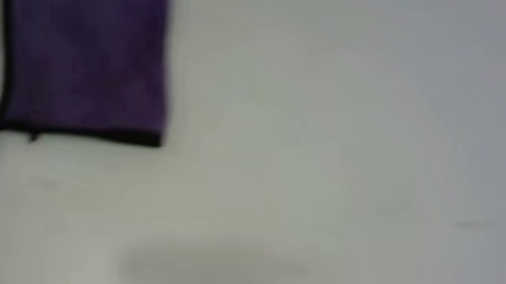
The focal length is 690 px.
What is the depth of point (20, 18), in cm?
45.4
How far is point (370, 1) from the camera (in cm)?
50.0
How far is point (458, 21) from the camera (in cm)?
50.6
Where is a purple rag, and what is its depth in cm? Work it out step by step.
Pixel: (85, 12)
Edge pixels: (5, 62), (165, 90)
Size in pixels = √((165 − 5)² + (90 − 62)²) = 162 px
Actual size ≈ 10.5 cm
Depth = focal length × actual size / size in pixels = 690 × 10.5 / 162 = 44.7 cm
